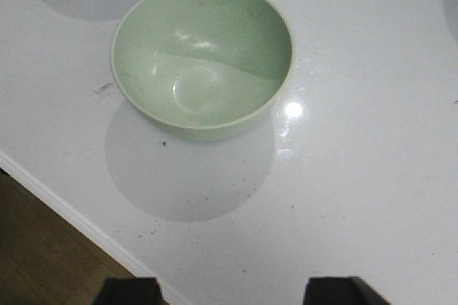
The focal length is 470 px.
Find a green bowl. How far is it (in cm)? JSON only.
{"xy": [202, 48], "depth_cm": 39.5}
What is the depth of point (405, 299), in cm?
33.4
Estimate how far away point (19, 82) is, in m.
0.407
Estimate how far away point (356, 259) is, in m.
0.346
